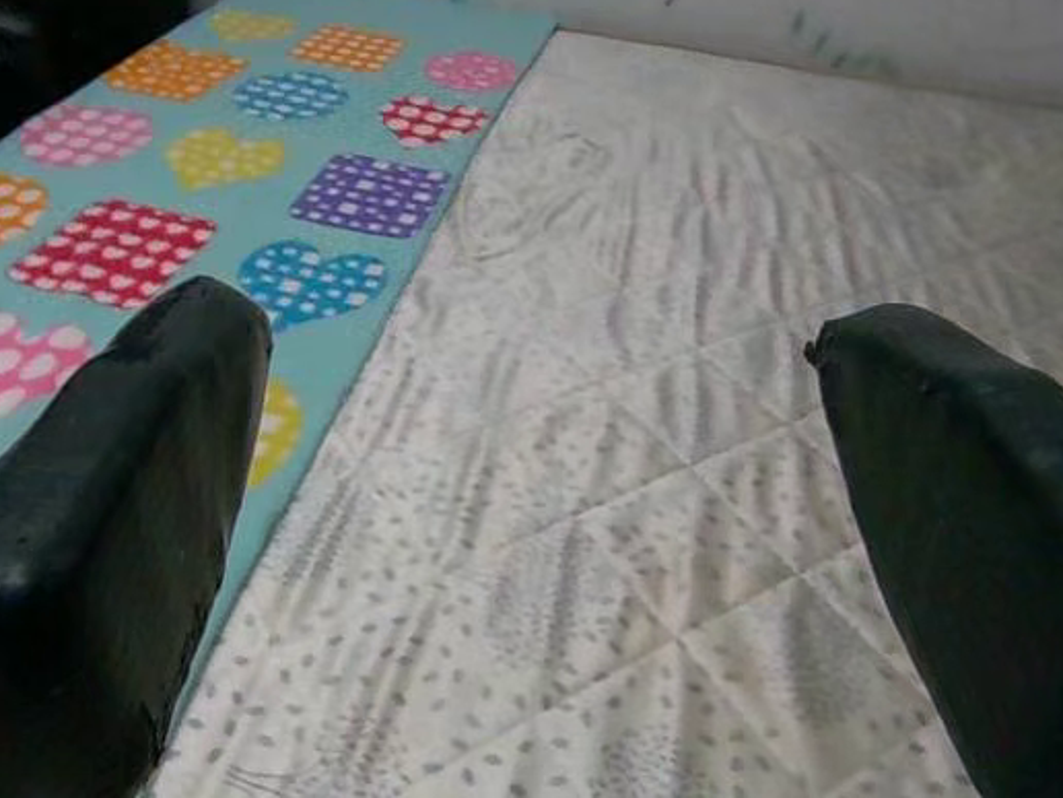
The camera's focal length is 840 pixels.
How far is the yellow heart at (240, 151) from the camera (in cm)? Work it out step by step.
Actual span ≈ 11.8 cm
Endpoints: (170, 164), (280, 144)
Span in the image = √((280 - 170)² + (164 - 144)²) = 112 px
Distance from the camera = focal length × actual span / span in the image = 840 × 11.8 / 112 = 88.5 cm
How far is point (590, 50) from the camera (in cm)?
124.0
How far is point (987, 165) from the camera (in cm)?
102.7
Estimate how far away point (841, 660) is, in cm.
47.6
